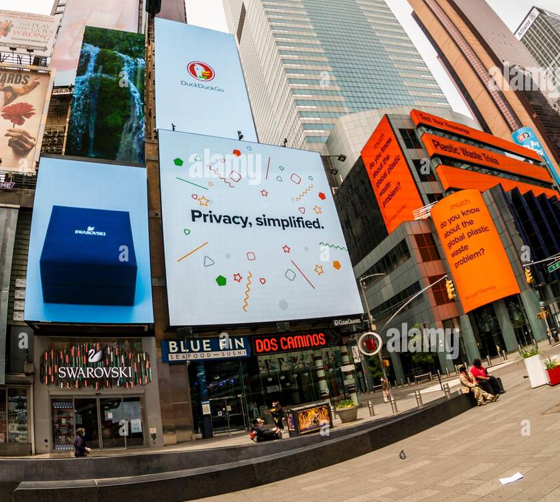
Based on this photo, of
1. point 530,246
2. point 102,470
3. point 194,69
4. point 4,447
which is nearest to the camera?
point 102,470

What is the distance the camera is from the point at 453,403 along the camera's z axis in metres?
17.3

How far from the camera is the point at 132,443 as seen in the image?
76.7 ft

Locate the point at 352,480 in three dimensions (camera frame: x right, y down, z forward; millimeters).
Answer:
(1570, 5232, 10992)

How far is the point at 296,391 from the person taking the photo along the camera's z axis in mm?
31198

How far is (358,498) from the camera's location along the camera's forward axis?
360 inches

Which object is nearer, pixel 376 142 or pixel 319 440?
pixel 319 440

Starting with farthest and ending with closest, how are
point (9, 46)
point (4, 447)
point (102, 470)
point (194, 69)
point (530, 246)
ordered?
point (530, 246) > point (194, 69) > point (9, 46) > point (4, 447) > point (102, 470)

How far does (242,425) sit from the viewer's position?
92.5ft

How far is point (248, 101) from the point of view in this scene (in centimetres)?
3557

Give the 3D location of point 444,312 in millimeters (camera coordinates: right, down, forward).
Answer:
(18976, 6792, 54675)

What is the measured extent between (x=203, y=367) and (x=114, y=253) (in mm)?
9697

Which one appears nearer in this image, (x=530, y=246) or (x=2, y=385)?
(x=2, y=385)

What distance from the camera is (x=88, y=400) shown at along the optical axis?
2295 centimetres

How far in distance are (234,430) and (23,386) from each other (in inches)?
498

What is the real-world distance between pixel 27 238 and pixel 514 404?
80.8 feet

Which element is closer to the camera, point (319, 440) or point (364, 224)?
point (319, 440)

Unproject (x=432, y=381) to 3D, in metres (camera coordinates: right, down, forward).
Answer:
(15.04, 12.75, 47.74)

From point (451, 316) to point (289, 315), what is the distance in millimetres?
33170

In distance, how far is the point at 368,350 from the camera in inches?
1042

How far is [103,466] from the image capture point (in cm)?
1215

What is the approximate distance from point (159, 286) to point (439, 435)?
1765 centimetres

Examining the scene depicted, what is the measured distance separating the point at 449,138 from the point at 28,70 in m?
60.8
